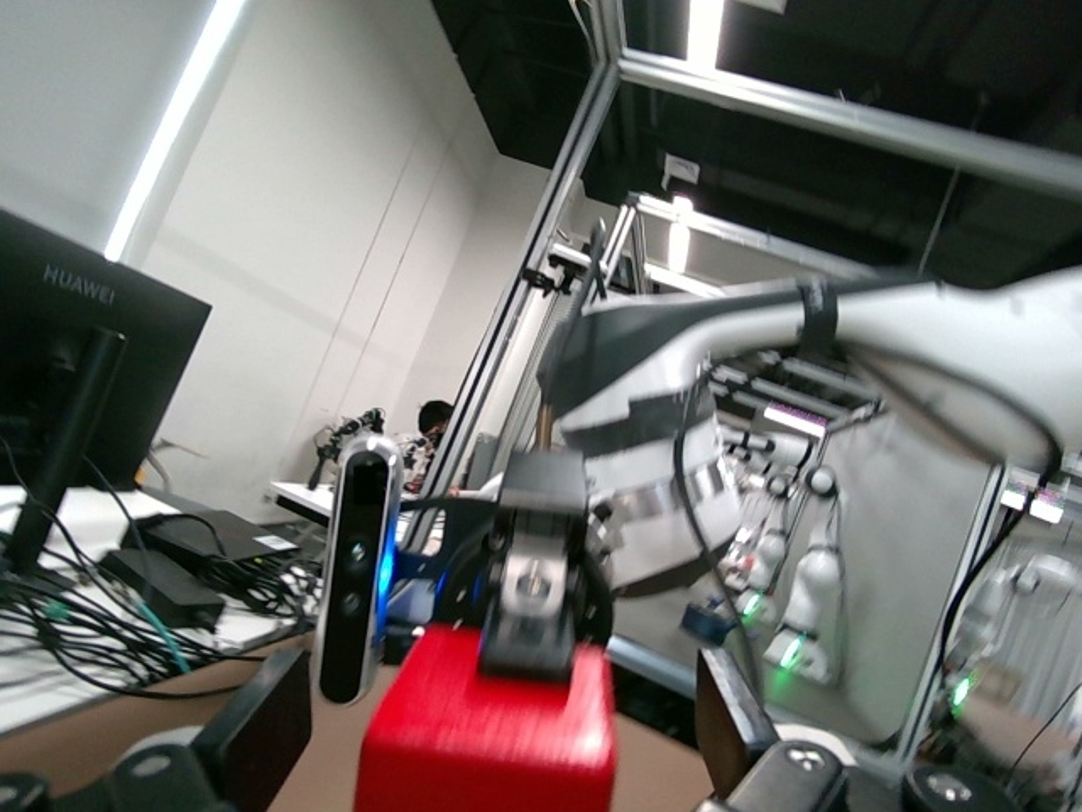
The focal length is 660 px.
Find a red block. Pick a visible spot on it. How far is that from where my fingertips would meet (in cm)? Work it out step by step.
Where the fingertips would meet: at (505, 661), depth ≈ 16.4 cm
Red block: at (460, 740), depth ≈ 21.1 cm
Ahead = object depth - fingertip depth = 21.1 - 16.4 = 4.7 cm
Right of the fingertips ≈ -1.7 cm
Down from the fingertips ≈ 4.3 cm
Straight-line distance = √(ahead² + right² + down²) = √(4.7² + (-1.7)² + 4.3²) = 6.6 cm
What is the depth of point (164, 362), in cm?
112.8
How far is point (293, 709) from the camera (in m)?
0.141
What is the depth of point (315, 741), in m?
0.697
